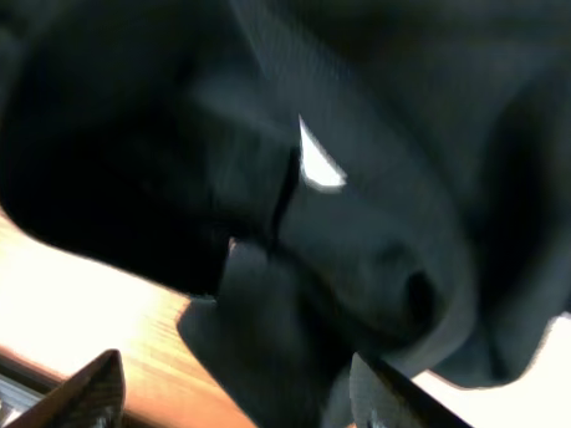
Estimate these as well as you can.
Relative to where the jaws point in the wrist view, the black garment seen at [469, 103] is 5.2 cm up.
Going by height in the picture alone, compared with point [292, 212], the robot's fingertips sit lower.
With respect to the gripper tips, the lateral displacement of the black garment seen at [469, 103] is 7.4 cm to the right.
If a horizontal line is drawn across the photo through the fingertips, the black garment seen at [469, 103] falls above it.
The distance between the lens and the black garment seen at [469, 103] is 13.3 cm.
